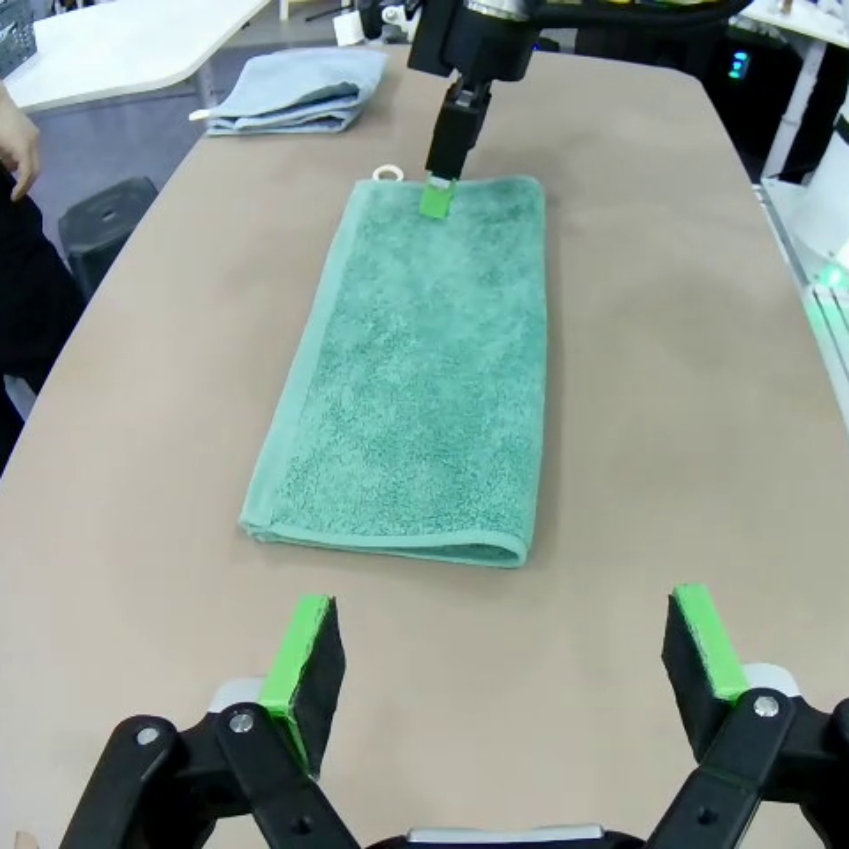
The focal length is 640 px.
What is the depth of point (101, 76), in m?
0.74
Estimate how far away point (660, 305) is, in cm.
48.0
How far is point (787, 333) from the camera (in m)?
0.48
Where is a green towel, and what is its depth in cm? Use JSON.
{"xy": [404, 450], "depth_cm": 38.4}
